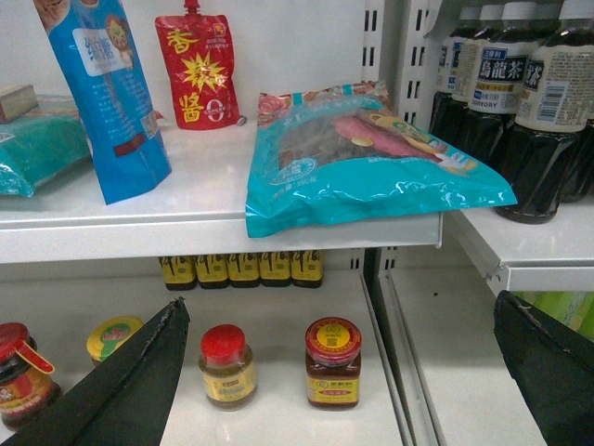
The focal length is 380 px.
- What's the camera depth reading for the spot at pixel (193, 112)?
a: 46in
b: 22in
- b
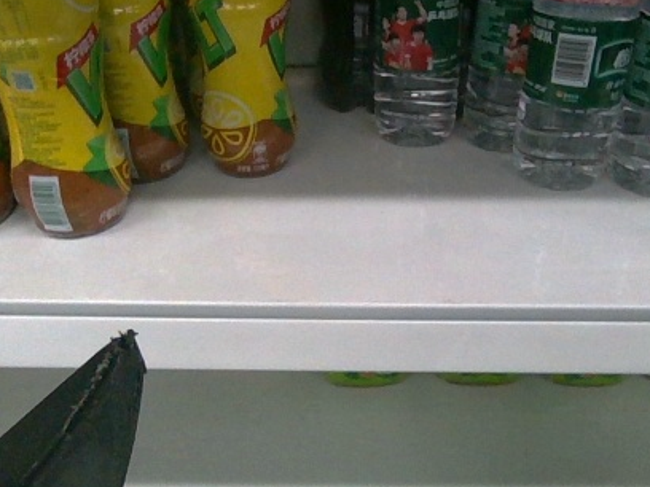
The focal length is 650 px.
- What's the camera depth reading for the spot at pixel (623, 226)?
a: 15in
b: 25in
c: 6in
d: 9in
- a
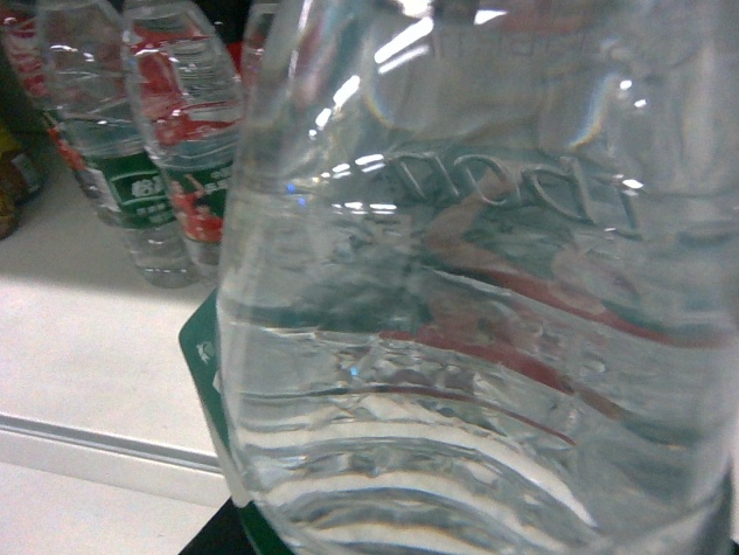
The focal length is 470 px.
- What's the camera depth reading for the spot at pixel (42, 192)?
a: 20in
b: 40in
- a
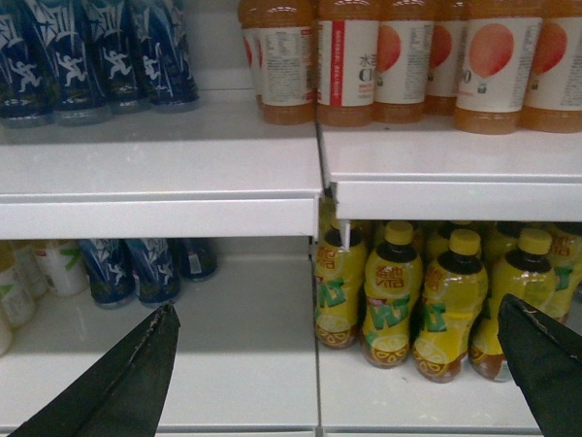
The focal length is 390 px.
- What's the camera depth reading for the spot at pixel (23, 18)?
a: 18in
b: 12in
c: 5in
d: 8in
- a
